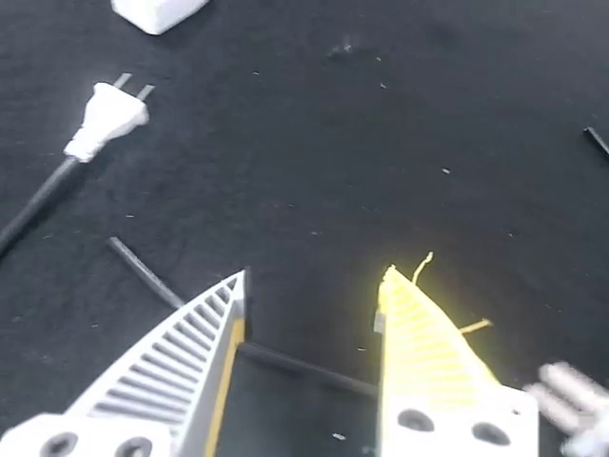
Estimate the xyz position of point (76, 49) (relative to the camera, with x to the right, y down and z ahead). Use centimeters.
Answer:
(-12.2, -9.7, 24.4)

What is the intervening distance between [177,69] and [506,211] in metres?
0.20

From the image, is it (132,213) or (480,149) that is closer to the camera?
(132,213)

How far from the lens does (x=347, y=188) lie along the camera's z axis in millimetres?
226

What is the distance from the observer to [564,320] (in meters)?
0.21

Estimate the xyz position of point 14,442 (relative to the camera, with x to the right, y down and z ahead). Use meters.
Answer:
(-0.043, 0.034, 0.067)

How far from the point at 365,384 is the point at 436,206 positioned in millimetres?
101

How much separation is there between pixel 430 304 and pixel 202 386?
0.06 metres

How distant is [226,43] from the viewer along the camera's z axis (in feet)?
0.87

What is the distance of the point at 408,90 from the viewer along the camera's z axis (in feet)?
0.88

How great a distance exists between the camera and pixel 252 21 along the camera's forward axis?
27.8cm

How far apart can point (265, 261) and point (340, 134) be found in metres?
0.09

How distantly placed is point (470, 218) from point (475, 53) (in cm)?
13.4

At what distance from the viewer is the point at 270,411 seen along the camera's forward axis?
0.17 meters

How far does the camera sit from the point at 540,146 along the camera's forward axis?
0.857 ft

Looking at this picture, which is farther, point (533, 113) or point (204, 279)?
point (533, 113)

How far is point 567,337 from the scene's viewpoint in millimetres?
204

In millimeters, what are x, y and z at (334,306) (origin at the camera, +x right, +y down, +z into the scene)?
(18, 37, 194)

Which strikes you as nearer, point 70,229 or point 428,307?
point 428,307

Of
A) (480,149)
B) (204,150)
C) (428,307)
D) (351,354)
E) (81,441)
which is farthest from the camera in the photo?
(480,149)

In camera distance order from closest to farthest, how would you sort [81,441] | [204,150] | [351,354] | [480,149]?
[81,441], [351,354], [204,150], [480,149]

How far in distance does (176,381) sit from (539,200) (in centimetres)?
22.8

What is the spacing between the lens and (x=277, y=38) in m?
0.27
